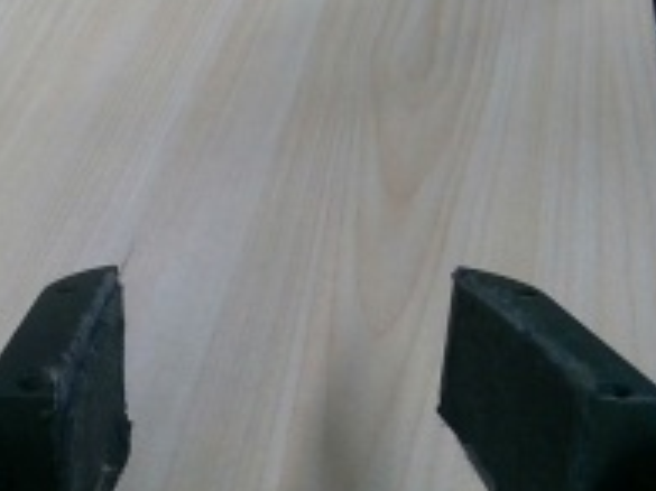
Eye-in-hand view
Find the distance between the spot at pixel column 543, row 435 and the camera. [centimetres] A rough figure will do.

8

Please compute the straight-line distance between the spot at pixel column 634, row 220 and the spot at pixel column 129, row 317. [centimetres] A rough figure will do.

13

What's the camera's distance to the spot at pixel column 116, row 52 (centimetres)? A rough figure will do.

24

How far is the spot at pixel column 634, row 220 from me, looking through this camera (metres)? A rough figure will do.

0.20

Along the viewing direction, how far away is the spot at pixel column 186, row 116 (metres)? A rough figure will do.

0.22

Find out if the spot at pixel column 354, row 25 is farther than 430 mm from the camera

no

